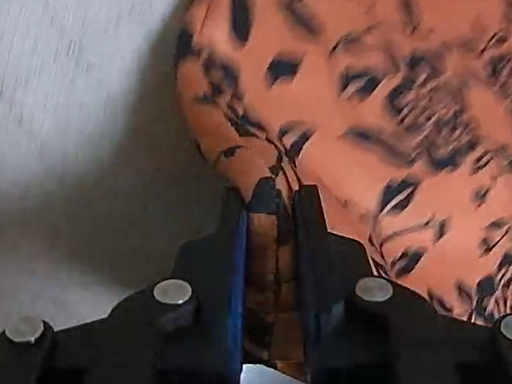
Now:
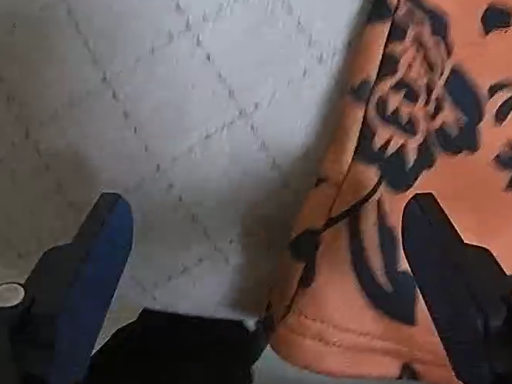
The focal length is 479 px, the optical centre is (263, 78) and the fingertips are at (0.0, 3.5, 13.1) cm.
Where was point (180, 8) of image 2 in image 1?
out of view
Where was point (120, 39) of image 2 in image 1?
out of view
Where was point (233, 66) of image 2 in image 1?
[41, 127]
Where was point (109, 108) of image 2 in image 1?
out of view
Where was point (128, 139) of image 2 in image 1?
out of view
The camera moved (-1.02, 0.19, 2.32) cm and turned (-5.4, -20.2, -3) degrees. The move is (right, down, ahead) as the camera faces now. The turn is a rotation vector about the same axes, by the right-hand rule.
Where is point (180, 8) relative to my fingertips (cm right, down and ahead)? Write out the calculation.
In image 1: out of view, so can't triangulate
Depth ≈ 15.9 cm
Right of the camera = (x − centre x) × depth / focal length = (180 − 263) × 15.9 / 479 = -2.8 cm
Down from the camera = (y − centre y) × depth / focal length = (8 − 78) × 15.9 / 479 = -2.3 cm
From the fingertips = (right, down, depth) − fingertips = (-2.8, -2.3, 15.9) − (0.0, 3.5, 13.1) = (-2.8, -5.8, 2.8) cm
Between the fingers? no
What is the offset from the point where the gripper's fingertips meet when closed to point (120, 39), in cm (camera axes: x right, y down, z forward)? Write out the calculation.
In image 1: out of view, so can't triangulate
Depth ≈ 15.3 cm
Right of the camera = (x − centre x) × depth / focal length = (120 − 263) × 15.3 / 479 = -4.6 cm
Down from the camera = (y − centre y) × depth / focal length = (39 − 78) × 15.3 / 479 = -1.2 cm
From the fingertips = (right, down, depth) − fingertips = (-4.6, -1.2, 15.3) − (0.0, 3.5, 13.1) = (-4.6, -4.7, 2.2) cm
Between the fingers? no
